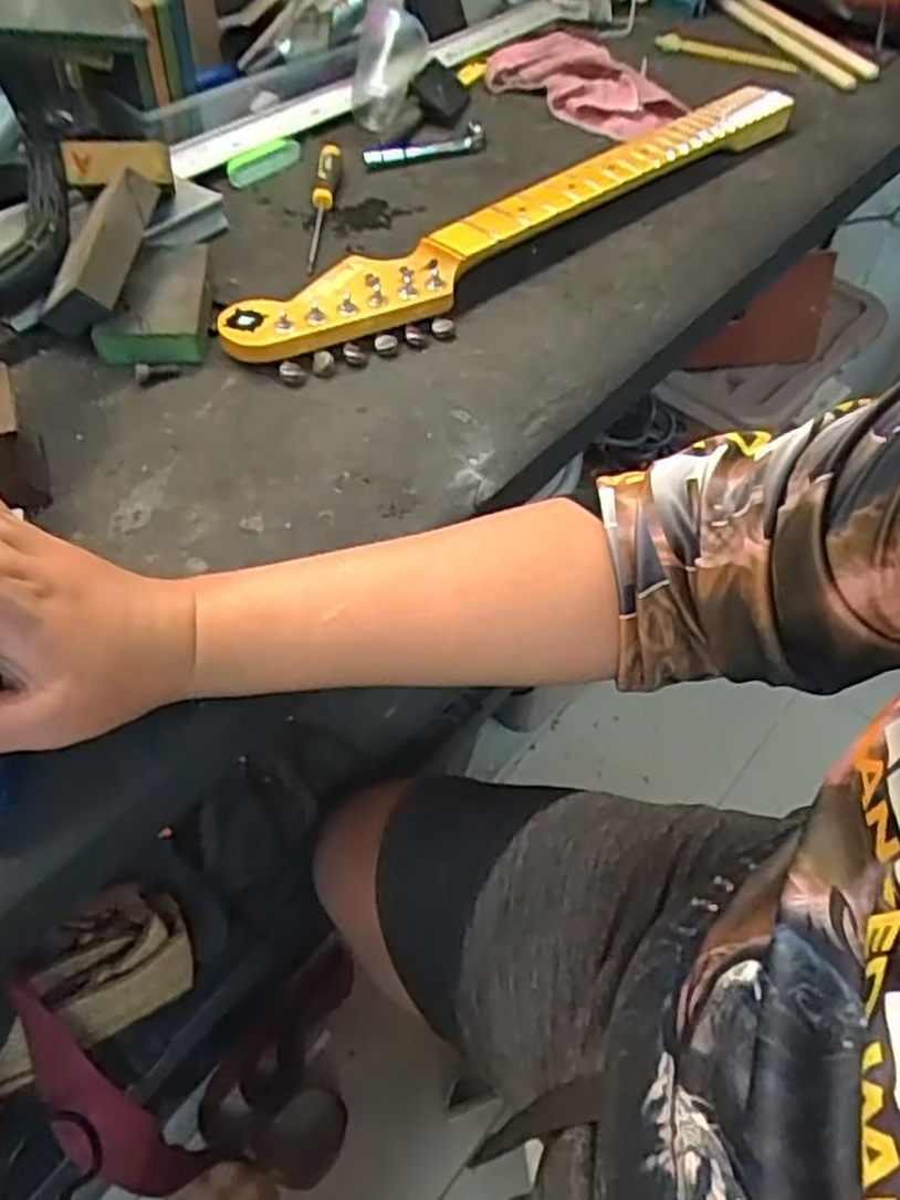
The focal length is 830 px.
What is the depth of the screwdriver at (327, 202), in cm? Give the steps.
Edge pixels: (334, 144), (309, 275)
True size parallel to the image plane ≈ 10.9 cm
Size in pixels = √((334 − 309)² + (275 − 144)²) = 133 px
Distance = focal length × true size / size in pixels = 830 × 10.9 / 133 = 68.0 cm
